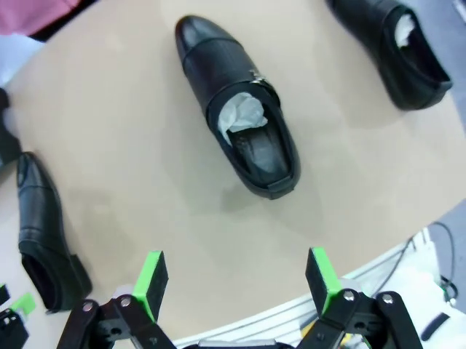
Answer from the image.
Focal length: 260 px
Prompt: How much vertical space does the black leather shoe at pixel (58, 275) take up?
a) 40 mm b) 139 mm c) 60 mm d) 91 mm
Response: d

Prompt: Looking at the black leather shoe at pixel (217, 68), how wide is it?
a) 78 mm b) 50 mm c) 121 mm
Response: a

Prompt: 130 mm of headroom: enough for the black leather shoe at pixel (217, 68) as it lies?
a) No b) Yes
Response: b

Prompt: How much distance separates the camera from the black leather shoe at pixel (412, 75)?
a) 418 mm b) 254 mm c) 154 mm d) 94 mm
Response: b

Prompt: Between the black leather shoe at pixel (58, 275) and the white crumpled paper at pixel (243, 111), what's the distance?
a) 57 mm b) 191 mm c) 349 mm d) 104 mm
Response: c

